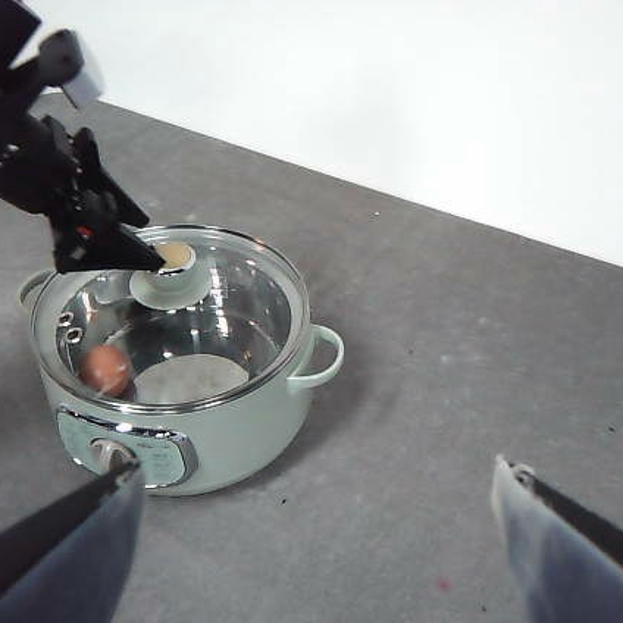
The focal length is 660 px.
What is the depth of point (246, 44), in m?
0.913
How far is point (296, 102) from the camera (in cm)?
93.4
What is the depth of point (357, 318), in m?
0.772
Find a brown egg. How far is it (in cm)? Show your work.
Position in the image: (105, 368)
Edges: (86, 357), (129, 381)
Apparent size = sqrt((129 - 86)**2 + (381 - 357)**2) = 49 px
Actual size ~ 4.7 cm
Depth = focal length * actual size / apparent size = 660 * 4.7 / 49 = 63.3 cm
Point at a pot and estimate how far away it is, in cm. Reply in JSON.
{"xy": [177, 368], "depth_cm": 67.6}
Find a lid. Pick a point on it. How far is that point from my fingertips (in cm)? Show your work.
Where the fingertips would meet: at (332, 478), depth ~ 13.4 cm
Lid: at (185, 337), depth ~ 67.7 cm
Ahead = object depth - fingertip depth = 67.7 - 13.4 = 54.3 cm
Right of the fingertips ~ -15.1 cm
Down from the fingertips ~ -4.0 cm
Total distance = sqrt(ahead**2 + right**2 + down**2) = sqrt(54.3**2 + (-15.1)**2 + (-4.0)**2) = 56.5 cm
